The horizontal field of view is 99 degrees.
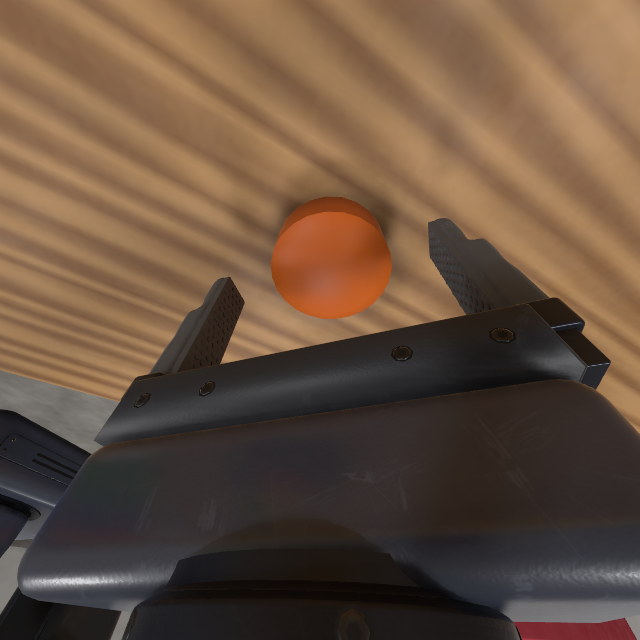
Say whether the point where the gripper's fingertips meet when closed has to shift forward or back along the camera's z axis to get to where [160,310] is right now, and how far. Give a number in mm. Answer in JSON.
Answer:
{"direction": "forward", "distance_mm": 73}

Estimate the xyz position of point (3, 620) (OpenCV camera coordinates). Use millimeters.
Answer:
(-479, 455, 410)

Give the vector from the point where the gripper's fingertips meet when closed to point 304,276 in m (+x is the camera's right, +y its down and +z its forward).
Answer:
(-0.013, 0.004, 0.007)

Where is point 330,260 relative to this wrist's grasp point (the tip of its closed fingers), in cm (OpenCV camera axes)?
(0.2, -0.3, 0.0)

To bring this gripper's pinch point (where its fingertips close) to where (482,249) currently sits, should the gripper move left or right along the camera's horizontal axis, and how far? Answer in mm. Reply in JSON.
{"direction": "right", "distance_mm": 58}

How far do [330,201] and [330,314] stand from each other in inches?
2.70

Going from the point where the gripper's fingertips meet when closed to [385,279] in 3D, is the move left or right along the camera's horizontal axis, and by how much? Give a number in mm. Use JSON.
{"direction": "right", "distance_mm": 37}

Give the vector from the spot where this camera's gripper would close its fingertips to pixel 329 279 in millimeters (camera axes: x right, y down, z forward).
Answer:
(2, 6, 8)

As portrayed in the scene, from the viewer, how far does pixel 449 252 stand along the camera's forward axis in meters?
0.112

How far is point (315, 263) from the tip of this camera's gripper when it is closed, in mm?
7

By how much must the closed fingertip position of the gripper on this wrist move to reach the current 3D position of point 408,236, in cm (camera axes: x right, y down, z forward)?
(5.5, -2.5, 2.7)

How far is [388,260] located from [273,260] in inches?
2.68

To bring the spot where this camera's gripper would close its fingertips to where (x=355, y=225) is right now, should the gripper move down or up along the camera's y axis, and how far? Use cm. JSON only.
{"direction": "up", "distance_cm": 2.0}

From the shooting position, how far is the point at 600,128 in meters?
0.141

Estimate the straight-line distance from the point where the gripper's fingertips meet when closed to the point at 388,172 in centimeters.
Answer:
6.6

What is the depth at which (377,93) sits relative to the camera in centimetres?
13.4

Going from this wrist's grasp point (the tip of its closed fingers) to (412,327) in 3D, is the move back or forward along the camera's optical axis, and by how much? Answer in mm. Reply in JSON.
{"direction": "back", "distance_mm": 87}

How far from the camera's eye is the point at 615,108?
0.136m

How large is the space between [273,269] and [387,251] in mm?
68

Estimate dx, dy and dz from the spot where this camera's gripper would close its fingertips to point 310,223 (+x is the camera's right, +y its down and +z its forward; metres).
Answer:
(-0.009, -0.022, -0.008)
